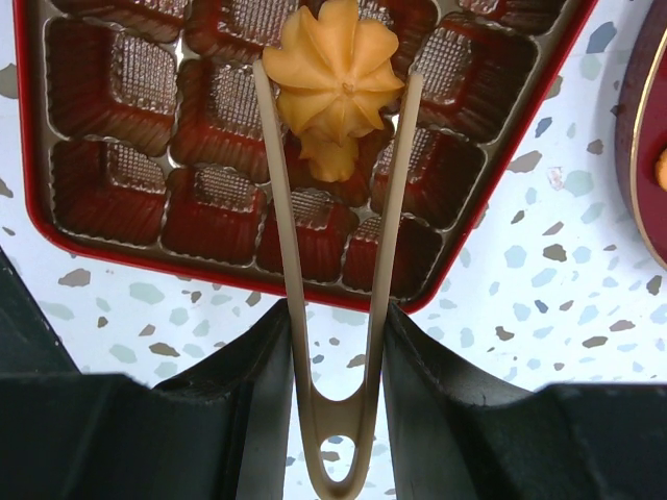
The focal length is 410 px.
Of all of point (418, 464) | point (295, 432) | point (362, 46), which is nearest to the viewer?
point (418, 464)

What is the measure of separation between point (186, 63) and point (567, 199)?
8.83 inches

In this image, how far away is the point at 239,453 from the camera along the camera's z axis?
0.069 meters

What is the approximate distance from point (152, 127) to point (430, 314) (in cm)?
20.8

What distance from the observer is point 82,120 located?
165 millimetres

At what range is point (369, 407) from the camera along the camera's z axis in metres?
0.133

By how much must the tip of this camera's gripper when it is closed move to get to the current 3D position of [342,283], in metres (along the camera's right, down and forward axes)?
(0.002, -0.004, 0.058)

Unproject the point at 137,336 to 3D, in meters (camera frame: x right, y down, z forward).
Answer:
(-0.139, 0.055, 0.276)

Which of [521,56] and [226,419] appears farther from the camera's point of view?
[521,56]

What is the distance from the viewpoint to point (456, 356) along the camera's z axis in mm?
94

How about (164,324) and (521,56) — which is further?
(164,324)

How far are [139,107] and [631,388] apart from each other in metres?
0.215

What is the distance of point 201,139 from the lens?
0.187 m

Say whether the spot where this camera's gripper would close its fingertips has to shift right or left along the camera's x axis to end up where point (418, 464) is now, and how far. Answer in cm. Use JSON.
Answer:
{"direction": "right", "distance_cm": 1.7}

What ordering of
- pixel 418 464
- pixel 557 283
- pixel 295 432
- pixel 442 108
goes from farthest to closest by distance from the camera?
1. pixel 295 432
2. pixel 557 283
3. pixel 442 108
4. pixel 418 464

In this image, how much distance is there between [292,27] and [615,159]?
8.23 inches

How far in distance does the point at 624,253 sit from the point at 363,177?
209 millimetres

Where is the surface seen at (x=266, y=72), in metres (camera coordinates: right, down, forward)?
(-0.022, -0.055, 0.121)

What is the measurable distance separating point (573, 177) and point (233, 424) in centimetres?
24.8

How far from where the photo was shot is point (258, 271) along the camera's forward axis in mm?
196

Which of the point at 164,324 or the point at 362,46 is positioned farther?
the point at 164,324

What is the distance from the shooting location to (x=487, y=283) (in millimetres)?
281

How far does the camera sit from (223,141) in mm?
199

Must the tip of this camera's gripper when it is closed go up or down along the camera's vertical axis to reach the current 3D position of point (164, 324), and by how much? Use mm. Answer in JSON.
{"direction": "down", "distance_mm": 28}

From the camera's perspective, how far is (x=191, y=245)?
191mm

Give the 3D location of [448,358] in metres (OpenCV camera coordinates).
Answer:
(0.024, 0.023, 0.091)

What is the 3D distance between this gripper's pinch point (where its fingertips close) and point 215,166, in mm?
82
